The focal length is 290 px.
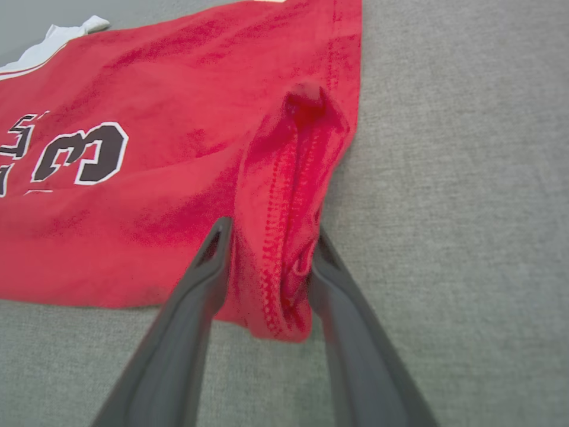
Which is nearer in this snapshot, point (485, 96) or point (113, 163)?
point (485, 96)

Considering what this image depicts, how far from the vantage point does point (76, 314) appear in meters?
0.136

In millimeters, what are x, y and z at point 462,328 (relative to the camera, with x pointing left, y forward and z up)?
(-60, 100, -39)

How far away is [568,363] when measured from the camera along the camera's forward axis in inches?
3.54

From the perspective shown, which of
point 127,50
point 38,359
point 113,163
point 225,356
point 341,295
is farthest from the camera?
point 127,50

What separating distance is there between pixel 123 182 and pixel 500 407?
0.178m

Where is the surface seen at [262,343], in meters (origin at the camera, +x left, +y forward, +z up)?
(0.009, 0.113, -0.051)

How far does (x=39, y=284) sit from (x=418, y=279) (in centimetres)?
19.0

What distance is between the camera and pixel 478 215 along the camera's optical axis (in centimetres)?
11.5

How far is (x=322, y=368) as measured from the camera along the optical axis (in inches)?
4.12

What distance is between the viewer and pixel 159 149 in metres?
0.163

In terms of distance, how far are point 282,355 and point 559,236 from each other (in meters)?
0.110

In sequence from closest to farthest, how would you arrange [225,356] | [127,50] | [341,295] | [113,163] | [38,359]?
[341,295] → [225,356] → [38,359] → [113,163] → [127,50]

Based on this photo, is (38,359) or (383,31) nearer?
(38,359)

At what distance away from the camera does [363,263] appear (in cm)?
11.6

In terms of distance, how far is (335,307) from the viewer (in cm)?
7.6

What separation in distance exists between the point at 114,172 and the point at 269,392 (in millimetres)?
143

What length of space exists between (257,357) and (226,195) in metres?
0.068

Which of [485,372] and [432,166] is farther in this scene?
[432,166]

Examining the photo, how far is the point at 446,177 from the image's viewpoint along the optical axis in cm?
12.4

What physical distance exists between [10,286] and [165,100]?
141mm

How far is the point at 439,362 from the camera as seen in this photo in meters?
0.098

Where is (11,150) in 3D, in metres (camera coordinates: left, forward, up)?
(0.213, 0.208, 0.049)
